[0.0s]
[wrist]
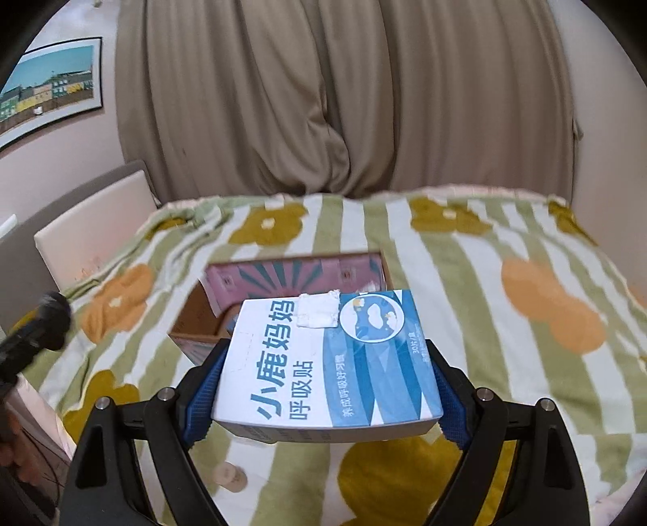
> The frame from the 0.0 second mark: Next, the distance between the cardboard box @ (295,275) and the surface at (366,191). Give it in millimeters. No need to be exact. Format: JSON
{"result_mm": 665}
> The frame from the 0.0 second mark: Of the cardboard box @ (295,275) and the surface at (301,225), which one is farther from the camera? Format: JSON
{"result": "surface at (301,225)"}
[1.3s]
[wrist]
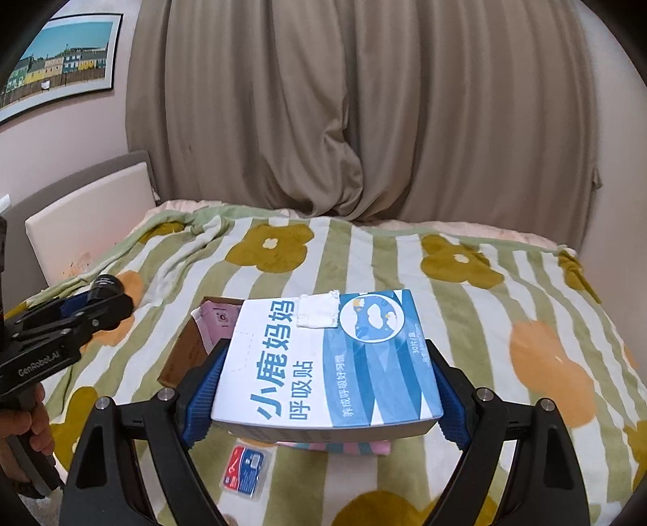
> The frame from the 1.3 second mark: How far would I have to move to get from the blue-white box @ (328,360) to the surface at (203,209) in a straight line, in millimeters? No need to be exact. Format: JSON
{"result_mm": 966}
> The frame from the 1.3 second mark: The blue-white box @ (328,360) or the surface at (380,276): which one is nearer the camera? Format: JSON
{"result": "blue-white box @ (328,360)"}
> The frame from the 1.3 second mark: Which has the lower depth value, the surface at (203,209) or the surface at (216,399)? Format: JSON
{"result": "surface at (216,399)"}
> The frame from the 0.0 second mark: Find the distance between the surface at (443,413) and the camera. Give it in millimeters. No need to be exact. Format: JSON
{"result_mm": 70}
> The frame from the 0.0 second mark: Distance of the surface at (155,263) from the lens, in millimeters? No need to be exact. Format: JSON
{"result_mm": 608}
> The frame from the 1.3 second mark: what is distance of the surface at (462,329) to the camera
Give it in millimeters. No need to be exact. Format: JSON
{"result_mm": 407}
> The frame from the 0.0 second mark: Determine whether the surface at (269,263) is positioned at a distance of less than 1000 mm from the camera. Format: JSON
{"result": true}
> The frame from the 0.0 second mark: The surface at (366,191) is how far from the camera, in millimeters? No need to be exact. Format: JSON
{"result_mm": 950}
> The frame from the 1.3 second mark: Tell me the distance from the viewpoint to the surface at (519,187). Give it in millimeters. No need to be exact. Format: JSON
{"result_mm": 723}
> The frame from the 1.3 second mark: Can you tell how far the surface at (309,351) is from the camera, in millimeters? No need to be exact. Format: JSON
{"result_mm": 88}
